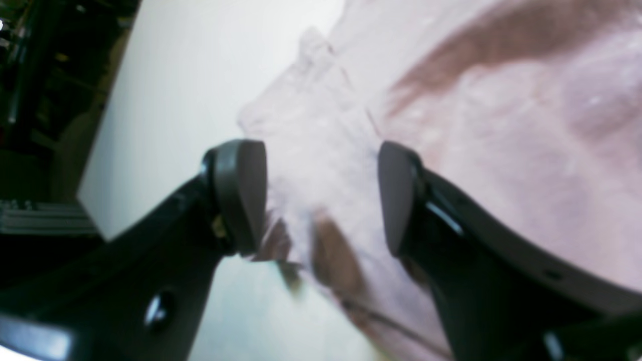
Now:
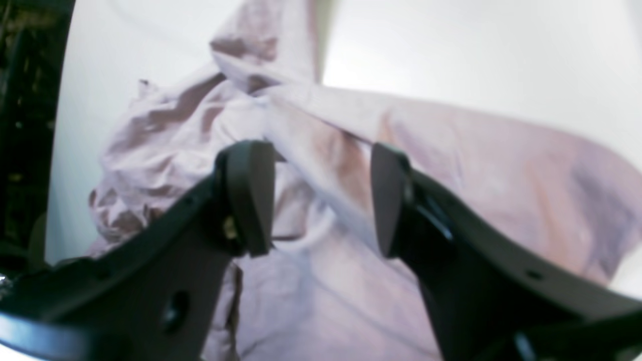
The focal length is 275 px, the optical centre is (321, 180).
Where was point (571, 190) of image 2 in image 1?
out of view
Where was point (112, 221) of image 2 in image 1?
hidden
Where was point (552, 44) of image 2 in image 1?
out of view
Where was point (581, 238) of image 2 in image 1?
out of view
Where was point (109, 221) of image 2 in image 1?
hidden
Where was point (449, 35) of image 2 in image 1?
out of view
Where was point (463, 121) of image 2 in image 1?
out of view
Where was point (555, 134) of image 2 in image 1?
out of view
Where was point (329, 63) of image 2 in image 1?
out of view
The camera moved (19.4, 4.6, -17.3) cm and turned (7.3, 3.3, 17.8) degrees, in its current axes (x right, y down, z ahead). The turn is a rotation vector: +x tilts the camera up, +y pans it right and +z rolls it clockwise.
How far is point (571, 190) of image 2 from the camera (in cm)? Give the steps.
Same point in image 1: out of view, so can't triangulate
Depth by eye ≈ 16.4 cm
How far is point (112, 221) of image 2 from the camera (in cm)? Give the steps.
Same point in image 1: hidden, so can't triangulate
Depth by eye ≈ 35.8 cm
